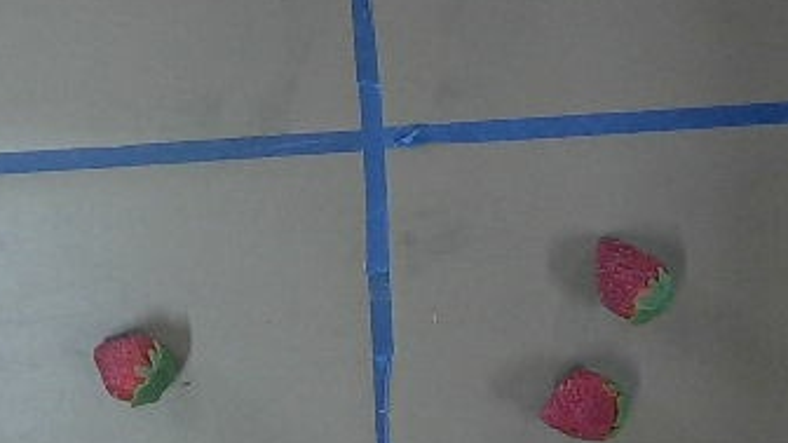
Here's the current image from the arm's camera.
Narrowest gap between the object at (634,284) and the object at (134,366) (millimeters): 194
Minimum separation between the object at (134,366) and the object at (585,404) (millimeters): 166
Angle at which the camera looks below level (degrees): 79
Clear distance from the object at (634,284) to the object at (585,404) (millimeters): 28
